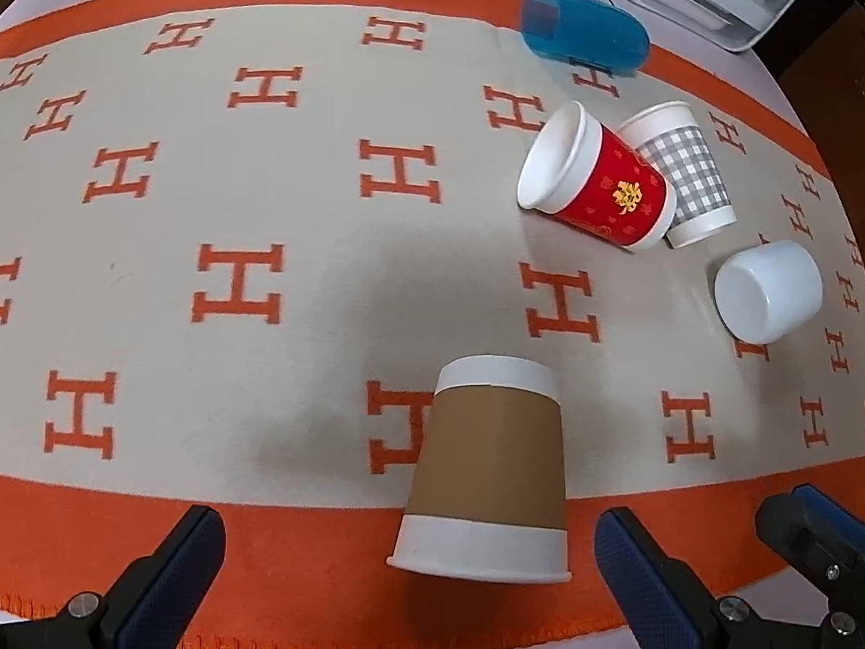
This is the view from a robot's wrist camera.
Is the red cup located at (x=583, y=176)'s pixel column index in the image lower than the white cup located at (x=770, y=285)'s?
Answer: yes
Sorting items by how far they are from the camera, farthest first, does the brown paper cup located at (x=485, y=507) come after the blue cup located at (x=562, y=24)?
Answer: yes
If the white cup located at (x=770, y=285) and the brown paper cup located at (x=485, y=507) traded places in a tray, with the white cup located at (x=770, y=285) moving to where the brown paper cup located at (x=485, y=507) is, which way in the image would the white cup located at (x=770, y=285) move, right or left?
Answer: left
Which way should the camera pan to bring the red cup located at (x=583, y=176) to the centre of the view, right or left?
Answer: right
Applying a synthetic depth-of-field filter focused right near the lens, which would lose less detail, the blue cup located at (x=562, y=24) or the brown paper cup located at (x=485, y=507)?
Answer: the brown paper cup
